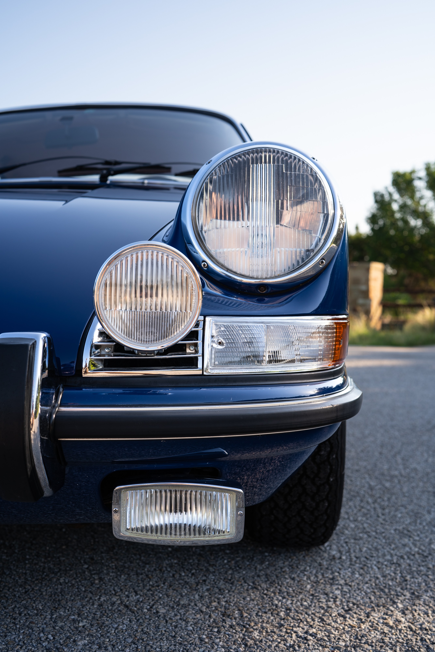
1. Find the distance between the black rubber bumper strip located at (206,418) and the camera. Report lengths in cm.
About 100.9 centimeters.
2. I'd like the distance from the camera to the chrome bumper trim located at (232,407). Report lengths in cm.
About 102.2 centimeters.
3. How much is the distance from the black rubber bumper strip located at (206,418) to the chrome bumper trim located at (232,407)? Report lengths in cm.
About 4.0 centimeters.
